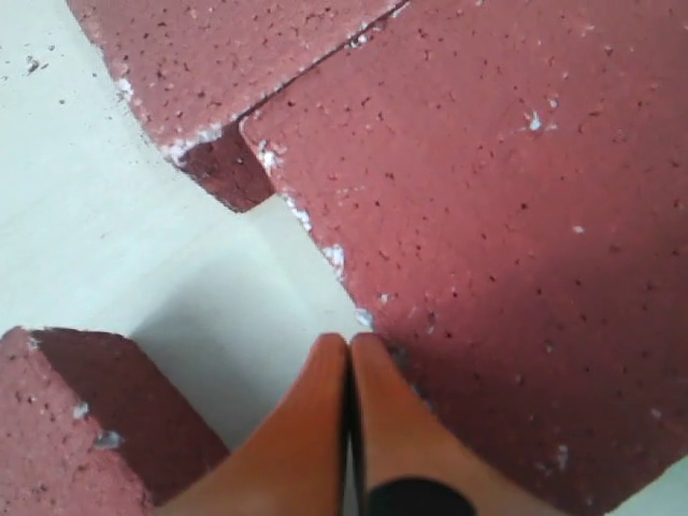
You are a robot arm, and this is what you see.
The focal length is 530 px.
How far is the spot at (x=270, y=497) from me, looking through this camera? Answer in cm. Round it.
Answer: 6
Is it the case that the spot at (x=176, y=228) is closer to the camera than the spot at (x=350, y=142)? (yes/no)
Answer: no
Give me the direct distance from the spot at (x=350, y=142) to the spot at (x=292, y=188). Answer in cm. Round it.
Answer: 2
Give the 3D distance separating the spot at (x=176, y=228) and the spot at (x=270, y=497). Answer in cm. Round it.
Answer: 14
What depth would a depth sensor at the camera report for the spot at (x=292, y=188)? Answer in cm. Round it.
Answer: 13
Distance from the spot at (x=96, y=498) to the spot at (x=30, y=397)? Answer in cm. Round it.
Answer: 3
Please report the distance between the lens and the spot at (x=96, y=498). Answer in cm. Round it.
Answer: 12
